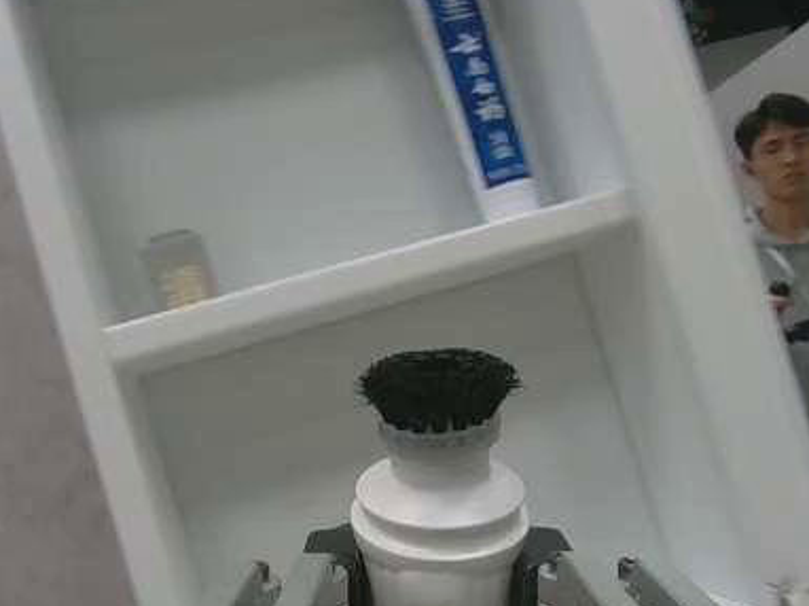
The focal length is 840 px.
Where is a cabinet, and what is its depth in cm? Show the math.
Position in the image: (325, 282)
Opposite edges: (54, 308), (708, 121)
Apparent span = √((708 − 54)² + (308 − 121)²) = 680 px
Real span ≈ 29.4 cm
Depth = focal length × real span / apparent span = 840 × 29.4 / 680 = 36.3 cm
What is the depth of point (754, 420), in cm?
37.1
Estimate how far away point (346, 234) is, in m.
0.448
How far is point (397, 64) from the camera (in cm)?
46.0
